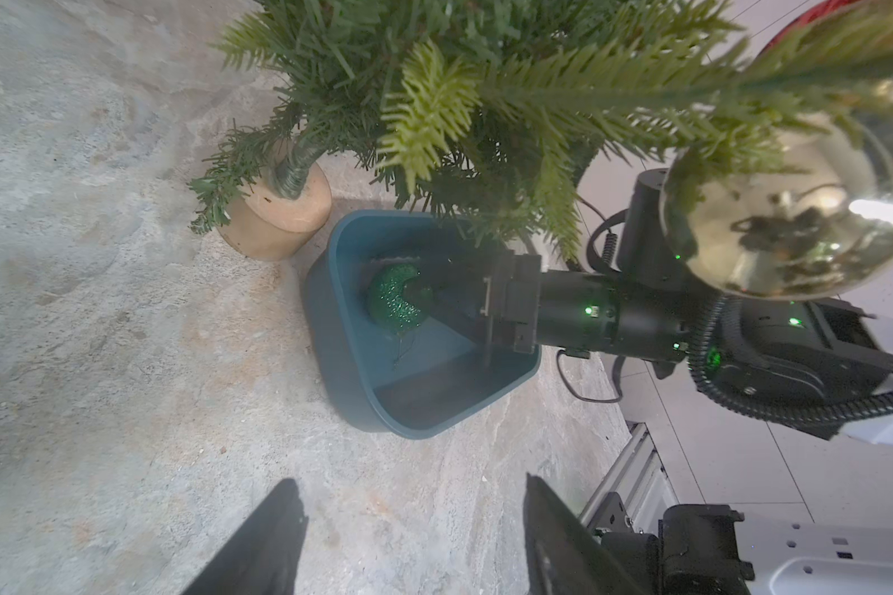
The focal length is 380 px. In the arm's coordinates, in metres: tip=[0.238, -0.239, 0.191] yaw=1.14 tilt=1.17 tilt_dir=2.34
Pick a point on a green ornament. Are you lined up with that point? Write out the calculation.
Green ornament: pixel (394, 313)
Going straight down, the gripper lands at: (206, 506)
Error right in the picture: about 0.101 m
Error up in the picture: about 0.132 m
Picture right, in the arm's axes = (cos(yaw), sin(yaw)) = (cos(1.14), sin(1.14)) = (0.418, 0.909)
Picture up, in the arm's axes = (-sin(yaw), cos(yaw)) = (-0.909, 0.418)
Move = error right * picture right + error up * picture up = 0.101 * (0.418, 0.909) + 0.132 * (-0.909, 0.418) = (-0.078, 0.147) m
New position = tip + move = (0.238, -0.239) + (-0.078, 0.147) = (0.160, -0.092) m
Distance to move = sqrt((-0.078)^2 + 0.147^2) = 0.166 m
Lined up (within 0.02 m)? 0.166 >= 0.02, so no
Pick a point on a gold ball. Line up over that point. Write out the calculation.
Gold ball: pixel (797, 232)
Going straight down, the gripper lands at: (206, 506)
Error right in the picture: about 0.051 m
Error up in the picture: about 0.050 m
Picture right, in the arm's axes = (cos(yaw), sin(yaw)) = (cos(1.14), sin(1.14)) = (0.418, 0.909)
Picture up, in the arm's axes = (-sin(yaw), cos(yaw)) = (-0.909, 0.418)
Move = error right * picture right + error up * picture up = 0.051 * (0.418, 0.909) + 0.050 * (-0.909, 0.418) = (-0.024, 0.067) m
New position = tip + move = (0.238, -0.239) + (-0.024, 0.067) = (0.214, -0.172) m
Distance to move = sqrt((-0.024)^2 + 0.067^2) = 0.071 m
Lined up already (within 0.02 m)? 0.071 >= 0.02, so no
